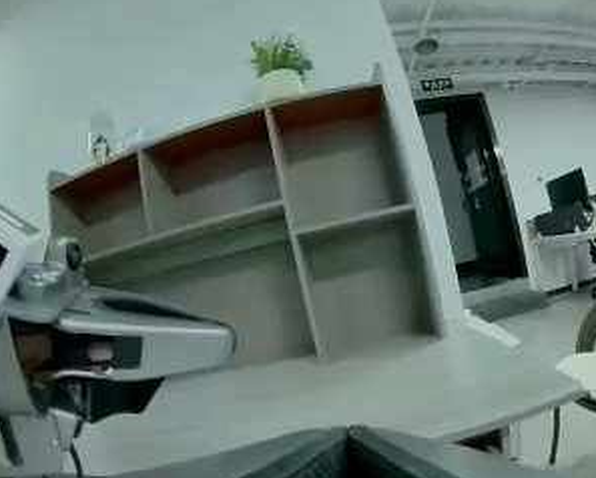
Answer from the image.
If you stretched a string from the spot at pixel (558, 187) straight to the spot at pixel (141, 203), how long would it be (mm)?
3392 mm
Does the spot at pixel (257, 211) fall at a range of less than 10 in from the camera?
No
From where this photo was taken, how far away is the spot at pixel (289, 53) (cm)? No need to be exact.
63 cm
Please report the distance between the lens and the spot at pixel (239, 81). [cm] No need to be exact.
77 cm
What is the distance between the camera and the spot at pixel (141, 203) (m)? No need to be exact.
0.79 m
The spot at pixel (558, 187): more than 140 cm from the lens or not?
Yes
